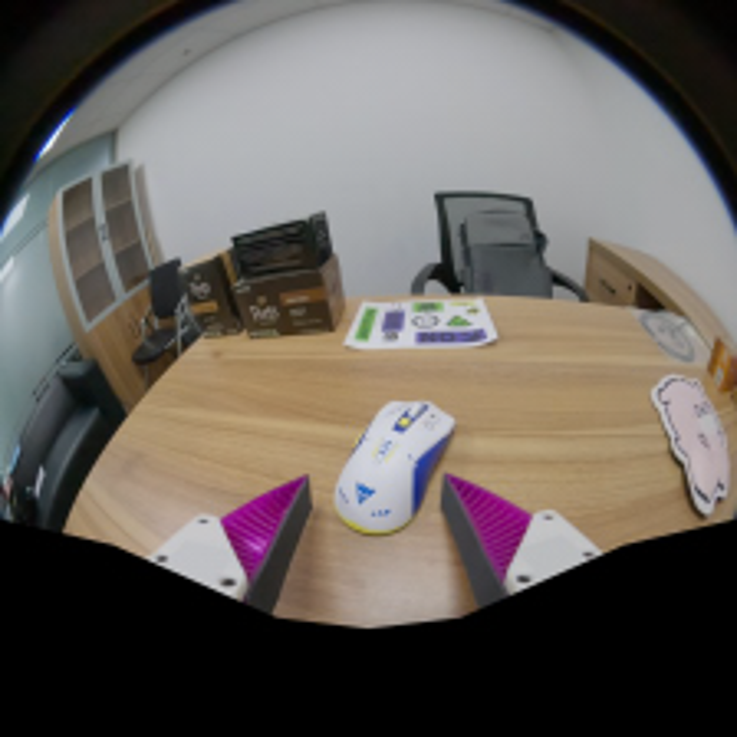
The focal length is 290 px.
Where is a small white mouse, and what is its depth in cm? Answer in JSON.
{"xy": [383, 485], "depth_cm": 17.9}
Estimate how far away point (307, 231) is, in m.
0.342
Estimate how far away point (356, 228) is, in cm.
148.1
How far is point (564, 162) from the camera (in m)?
0.951
